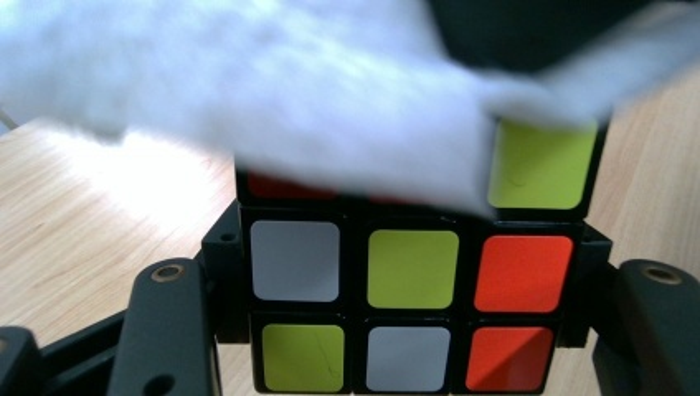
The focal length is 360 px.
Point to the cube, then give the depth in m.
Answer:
(410, 325), 0.073 m

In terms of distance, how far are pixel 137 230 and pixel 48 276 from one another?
0.191 feet

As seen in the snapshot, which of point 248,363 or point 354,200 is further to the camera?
point 248,363

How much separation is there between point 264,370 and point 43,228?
28.0cm

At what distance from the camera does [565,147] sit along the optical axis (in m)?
0.06

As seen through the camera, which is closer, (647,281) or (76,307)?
(647,281)

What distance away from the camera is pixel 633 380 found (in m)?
0.06

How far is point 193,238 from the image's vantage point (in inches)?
9.30

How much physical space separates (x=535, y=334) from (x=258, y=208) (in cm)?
6.2

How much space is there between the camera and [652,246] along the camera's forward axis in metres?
0.19

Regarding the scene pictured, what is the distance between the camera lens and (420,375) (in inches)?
2.99

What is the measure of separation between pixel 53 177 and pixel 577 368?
1.301 feet

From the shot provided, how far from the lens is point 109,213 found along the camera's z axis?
0.868ft

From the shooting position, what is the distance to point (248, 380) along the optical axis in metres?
0.17

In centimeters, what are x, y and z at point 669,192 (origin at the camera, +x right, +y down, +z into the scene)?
(18.9, -0.3, 21.0)

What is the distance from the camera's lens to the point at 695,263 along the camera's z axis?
18.0 centimetres

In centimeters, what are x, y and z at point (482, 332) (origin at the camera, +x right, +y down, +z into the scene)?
(2.7, 2.8, 7.3)

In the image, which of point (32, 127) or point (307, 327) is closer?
point (307, 327)
